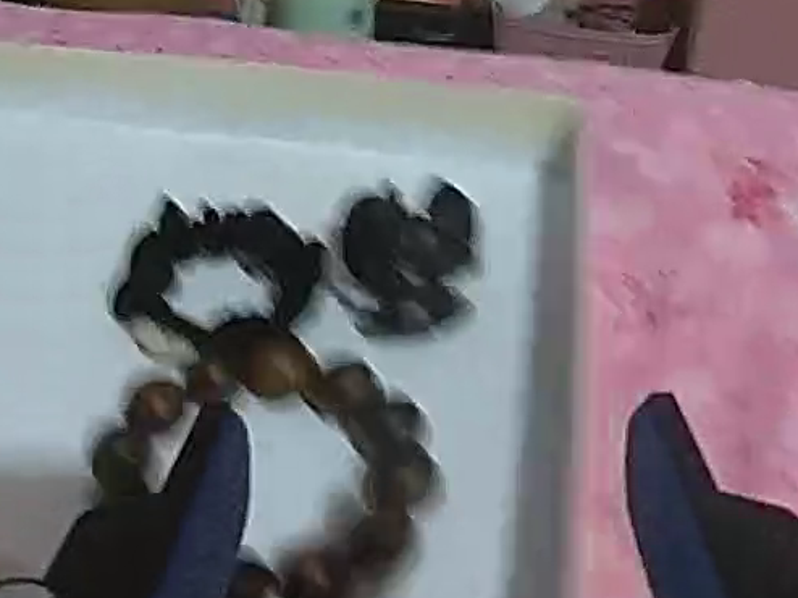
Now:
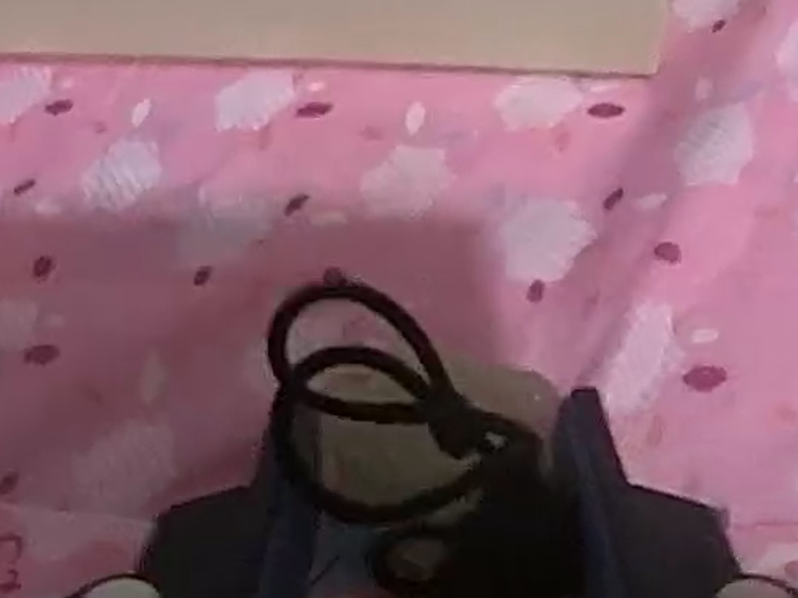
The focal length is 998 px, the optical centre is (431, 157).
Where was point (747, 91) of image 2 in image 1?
out of view
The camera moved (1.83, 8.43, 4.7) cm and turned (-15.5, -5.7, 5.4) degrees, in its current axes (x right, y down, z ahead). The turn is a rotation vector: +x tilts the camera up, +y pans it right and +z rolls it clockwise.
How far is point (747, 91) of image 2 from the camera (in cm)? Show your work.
Match in image 1: out of view, so can't triangulate
Estimated depth ~ 16.6 cm
